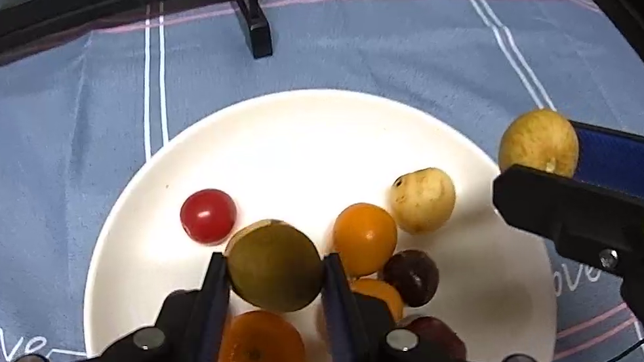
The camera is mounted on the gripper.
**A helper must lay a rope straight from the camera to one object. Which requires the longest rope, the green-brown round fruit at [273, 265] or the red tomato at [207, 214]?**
the red tomato

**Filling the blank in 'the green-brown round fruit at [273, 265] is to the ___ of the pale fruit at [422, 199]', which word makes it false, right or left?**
right

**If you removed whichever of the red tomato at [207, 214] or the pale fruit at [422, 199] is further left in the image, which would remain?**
the pale fruit

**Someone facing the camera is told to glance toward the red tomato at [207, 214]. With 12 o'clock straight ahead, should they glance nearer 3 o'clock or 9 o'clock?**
3 o'clock

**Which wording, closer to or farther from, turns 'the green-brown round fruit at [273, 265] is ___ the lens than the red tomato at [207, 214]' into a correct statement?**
closer to

